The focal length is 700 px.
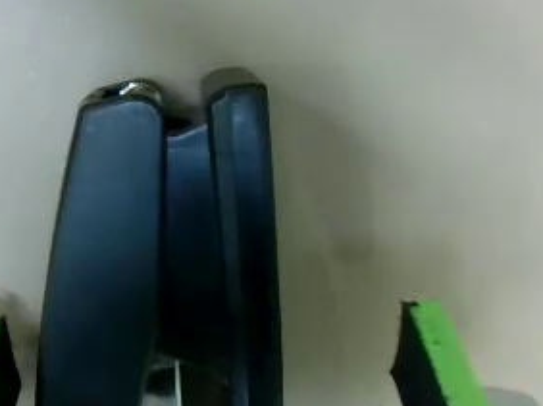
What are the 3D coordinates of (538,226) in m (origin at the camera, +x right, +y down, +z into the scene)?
(0.067, 0.006, 0.169)

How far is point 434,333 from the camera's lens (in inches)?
5.09

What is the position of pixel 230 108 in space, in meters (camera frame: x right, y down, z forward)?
(-0.007, -0.016, 0.117)

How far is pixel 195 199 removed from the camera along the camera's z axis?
0.12 metres

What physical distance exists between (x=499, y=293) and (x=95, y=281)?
0.10 m

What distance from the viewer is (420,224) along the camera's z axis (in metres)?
0.16

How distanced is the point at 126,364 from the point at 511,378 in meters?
0.11

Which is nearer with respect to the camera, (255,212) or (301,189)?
(255,212)

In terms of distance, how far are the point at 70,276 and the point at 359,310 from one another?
7.1 cm

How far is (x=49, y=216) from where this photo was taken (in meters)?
0.14

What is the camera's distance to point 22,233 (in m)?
0.14

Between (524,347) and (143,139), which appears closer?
(143,139)

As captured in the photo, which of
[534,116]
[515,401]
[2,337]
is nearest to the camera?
[515,401]

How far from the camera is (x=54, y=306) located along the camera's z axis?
4.86 inches

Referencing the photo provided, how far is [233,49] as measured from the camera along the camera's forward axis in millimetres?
141

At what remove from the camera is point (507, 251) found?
0.17 metres
